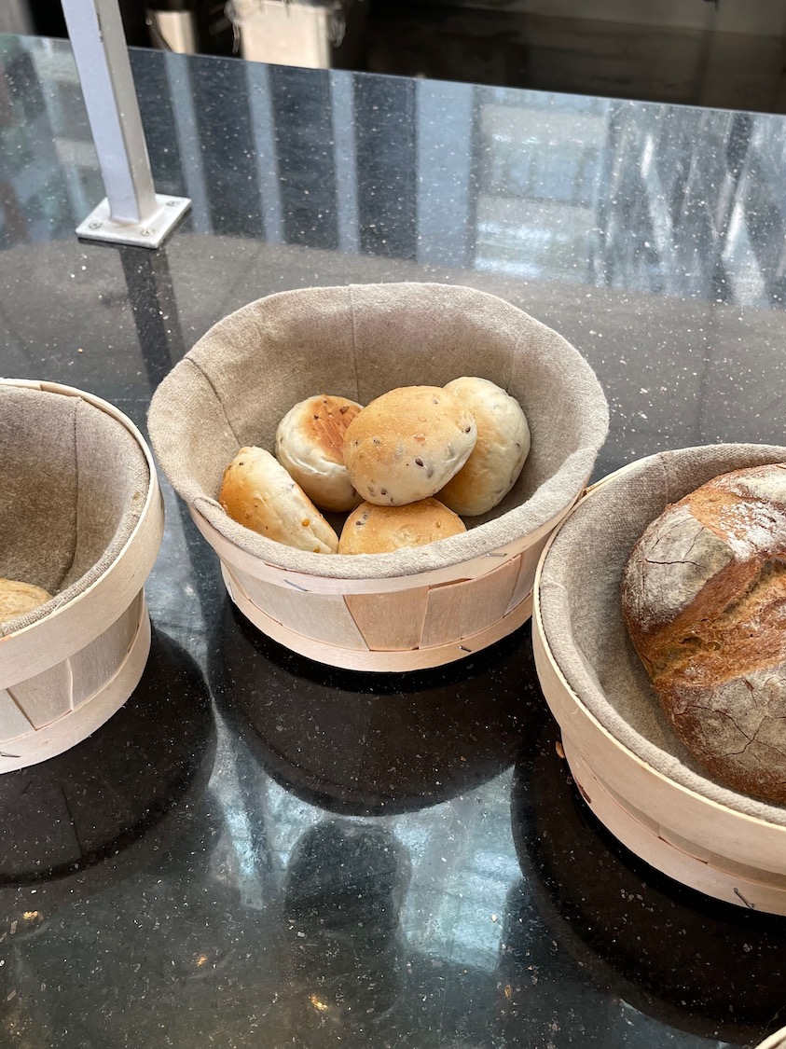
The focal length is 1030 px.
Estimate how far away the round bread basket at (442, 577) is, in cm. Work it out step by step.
Opposite edges: (148, 431), (607, 431)
True size ≈ 32.6 cm
Size in pixels = 607 − 148 = 459 px
Depth = focal length × true size ÷ size in pixels = 1030 × 32.6 ÷ 459 = 73.2 cm
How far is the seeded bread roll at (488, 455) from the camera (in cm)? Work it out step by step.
Opposite edges: (482, 378), (472, 516)
True size ≈ 10.1 cm
Size in pixels = √((482 − 472)² + (516 − 378)²) = 138 px
Depth = focal length × true size ÷ size in pixels = 1030 × 10.1 ÷ 138 = 75.4 cm
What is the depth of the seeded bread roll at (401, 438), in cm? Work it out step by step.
Opposite edges: (343, 442), (476, 442)
True size ≈ 8.9 cm
Size in pixels = 476 − 343 = 133 px
Depth = focal length × true size ÷ size in pixels = 1030 × 8.9 ÷ 133 = 68.9 cm
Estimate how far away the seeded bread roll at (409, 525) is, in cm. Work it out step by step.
Opposite edges: (340, 536), (465, 526)
True size ≈ 8.5 cm
Size in pixels = √((465 − 340)² + (536 − 526)²) = 125 px
Depth = focal length × true size ÷ size in pixels = 1030 × 8.5 ÷ 125 = 70.0 cm
